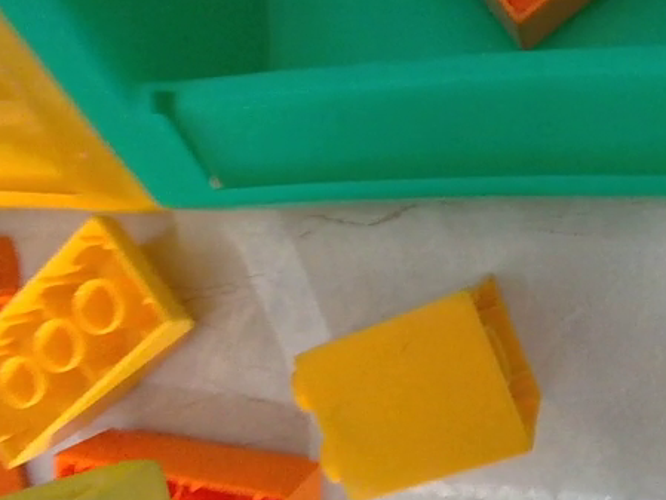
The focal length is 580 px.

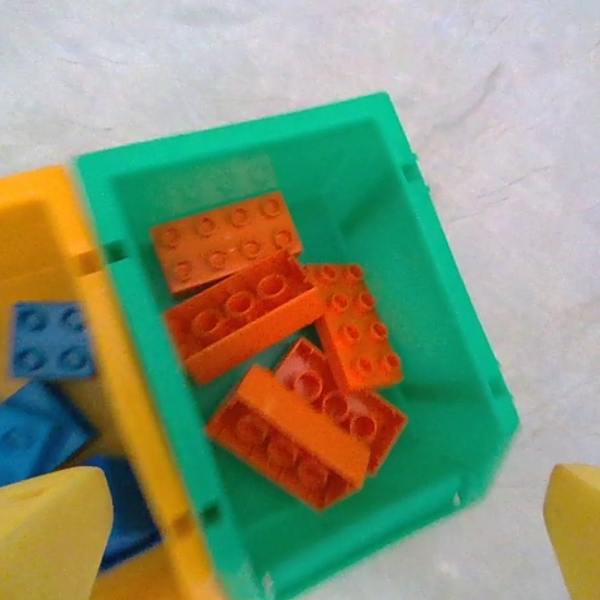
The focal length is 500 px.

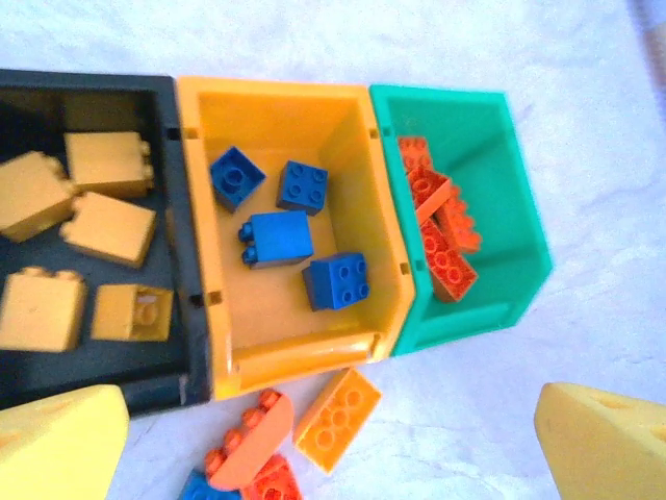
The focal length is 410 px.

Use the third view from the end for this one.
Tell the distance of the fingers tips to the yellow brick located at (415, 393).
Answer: 2.0 centimeters
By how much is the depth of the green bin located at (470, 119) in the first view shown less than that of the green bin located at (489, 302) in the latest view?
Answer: 24.9 centimeters
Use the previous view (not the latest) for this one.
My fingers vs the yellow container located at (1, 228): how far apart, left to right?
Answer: 10.9 centimeters left
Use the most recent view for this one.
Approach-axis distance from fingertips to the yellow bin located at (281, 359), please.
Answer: 12.3 centimeters
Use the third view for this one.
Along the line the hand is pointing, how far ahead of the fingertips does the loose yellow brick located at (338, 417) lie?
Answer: 13.1 centimeters
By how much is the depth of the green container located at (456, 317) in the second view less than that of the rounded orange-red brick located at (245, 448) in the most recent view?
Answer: 5.1 centimeters
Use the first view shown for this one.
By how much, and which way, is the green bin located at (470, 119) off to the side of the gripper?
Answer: 0.6 centimeters right
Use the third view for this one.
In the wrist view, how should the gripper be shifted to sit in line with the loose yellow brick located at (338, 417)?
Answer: 0.8 centimeters right, 15.0 centimeters down
